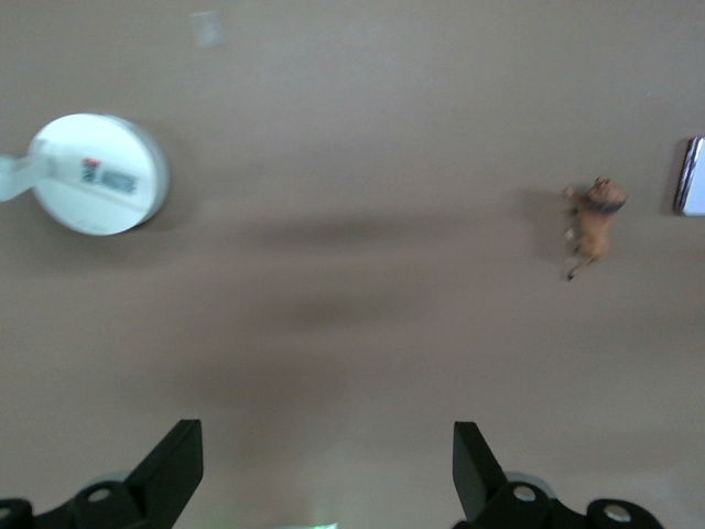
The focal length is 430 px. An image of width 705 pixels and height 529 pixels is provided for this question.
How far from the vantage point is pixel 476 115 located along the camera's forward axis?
0.456 meters

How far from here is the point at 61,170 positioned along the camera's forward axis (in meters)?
0.414

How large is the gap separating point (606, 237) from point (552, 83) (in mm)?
192

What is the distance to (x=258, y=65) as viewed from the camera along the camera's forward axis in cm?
42.8

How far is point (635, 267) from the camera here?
521 millimetres

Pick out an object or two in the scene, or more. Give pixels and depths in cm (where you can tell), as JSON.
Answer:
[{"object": "lion statue", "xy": [593, 224], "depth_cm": 45.1}, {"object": "phone", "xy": [691, 177]}]

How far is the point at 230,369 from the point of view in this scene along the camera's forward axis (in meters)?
0.526

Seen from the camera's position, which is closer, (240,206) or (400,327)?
(240,206)

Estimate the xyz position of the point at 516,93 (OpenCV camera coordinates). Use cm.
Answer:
(17.0, -18.7, 45.2)

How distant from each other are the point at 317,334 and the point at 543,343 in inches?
11.35

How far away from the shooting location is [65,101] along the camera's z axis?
42.6 cm

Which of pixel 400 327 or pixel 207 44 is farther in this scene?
pixel 400 327

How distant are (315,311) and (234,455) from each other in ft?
0.769

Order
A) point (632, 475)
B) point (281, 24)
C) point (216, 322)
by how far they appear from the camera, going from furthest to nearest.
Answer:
point (632, 475) → point (216, 322) → point (281, 24)

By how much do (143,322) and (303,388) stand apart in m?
0.208

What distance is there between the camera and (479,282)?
0.514 metres

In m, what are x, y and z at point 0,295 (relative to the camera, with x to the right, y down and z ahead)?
(-0.403, 0.030, 0.480)

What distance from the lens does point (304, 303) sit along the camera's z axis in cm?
50.7
